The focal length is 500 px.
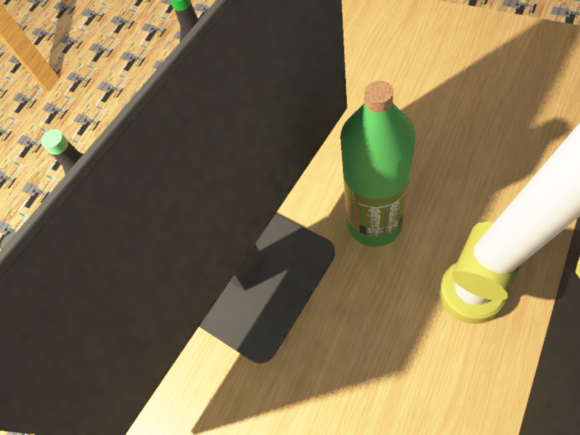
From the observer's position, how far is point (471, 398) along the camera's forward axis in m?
0.67

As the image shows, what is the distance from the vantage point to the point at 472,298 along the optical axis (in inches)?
26.51

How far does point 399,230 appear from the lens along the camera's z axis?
77.5 cm

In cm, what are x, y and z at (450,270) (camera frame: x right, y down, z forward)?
(22.6, 7.5, 71.9)

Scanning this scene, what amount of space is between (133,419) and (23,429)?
19.4cm

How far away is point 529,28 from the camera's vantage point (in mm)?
939

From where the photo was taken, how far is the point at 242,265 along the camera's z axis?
72.0 cm

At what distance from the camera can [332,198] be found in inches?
32.90

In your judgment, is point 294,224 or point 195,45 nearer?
point 195,45

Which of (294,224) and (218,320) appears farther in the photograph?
(294,224)

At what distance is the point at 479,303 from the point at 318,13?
0.43 metres

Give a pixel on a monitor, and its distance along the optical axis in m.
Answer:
[150,238], 0.470 m

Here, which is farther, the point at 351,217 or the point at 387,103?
the point at 351,217

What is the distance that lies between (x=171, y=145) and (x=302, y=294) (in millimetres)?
388

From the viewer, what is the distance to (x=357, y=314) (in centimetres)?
74.3

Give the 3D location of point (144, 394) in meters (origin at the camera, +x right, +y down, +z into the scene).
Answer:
(-0.177, 0.214, 0.602)

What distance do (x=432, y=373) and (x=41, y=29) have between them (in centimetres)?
217.6

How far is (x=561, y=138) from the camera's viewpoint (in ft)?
2.72

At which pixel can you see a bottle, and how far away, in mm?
(376,167), 582 mm
